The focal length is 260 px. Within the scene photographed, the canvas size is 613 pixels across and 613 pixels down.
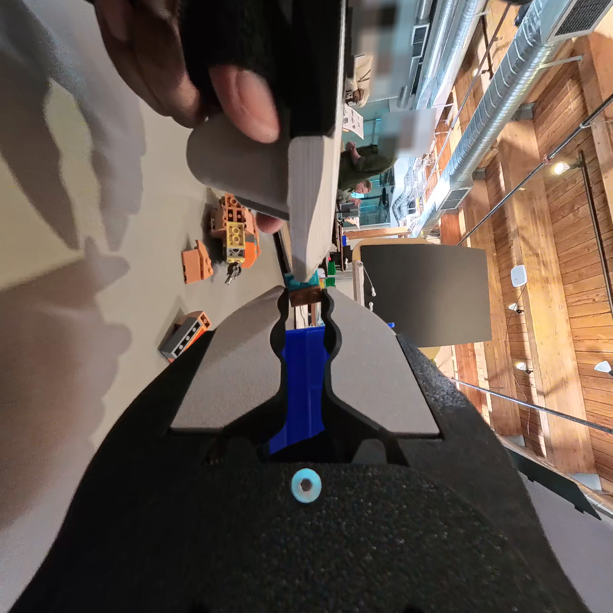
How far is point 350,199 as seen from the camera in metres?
4.078

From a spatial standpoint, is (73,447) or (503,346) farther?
(503,346)

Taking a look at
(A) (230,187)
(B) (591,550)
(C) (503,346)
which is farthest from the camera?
(C) (503,346)

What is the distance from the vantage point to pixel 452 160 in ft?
12.848

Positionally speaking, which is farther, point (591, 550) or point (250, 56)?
point (591, 550)

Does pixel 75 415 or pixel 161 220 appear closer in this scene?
pixel 75 415

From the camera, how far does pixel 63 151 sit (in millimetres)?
122

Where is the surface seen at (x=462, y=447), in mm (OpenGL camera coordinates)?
(37, -33, -61)

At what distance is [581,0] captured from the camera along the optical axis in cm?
179.3

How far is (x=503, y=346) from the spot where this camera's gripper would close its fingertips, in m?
5.170

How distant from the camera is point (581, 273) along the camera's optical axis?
2803 millimetres

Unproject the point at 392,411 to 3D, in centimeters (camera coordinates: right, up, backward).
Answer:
(2.3, -2.8, -6.9)

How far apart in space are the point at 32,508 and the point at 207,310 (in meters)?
0.156

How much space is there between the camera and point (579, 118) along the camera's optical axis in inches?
107.24

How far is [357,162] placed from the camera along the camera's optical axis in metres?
2.279

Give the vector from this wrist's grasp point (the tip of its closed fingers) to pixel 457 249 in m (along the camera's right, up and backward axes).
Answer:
(0.443, 0.160, -0.612)

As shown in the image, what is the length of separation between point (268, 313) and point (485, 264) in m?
0.911

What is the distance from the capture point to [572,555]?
48.3 centimetres

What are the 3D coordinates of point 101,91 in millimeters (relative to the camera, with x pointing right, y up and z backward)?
(-114, 119, -143)

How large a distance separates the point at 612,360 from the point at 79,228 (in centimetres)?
397.3

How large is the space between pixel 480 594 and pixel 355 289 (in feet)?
2.207

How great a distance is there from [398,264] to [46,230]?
2.321 ft

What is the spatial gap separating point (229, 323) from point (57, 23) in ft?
0.551

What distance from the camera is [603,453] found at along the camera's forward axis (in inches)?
104.73

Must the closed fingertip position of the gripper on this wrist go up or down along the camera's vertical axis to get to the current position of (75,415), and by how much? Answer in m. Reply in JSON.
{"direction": "down", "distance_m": 0.060}

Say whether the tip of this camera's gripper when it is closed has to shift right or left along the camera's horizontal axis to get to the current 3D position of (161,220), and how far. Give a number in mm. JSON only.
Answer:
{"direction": "left", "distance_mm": 103}

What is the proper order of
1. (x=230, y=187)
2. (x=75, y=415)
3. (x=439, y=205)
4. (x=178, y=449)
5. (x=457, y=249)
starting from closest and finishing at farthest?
(x=178, y=449)
(x=230, y=187)
(x=75, y=415)
(x=457, y=249)
(x=439, y=205)
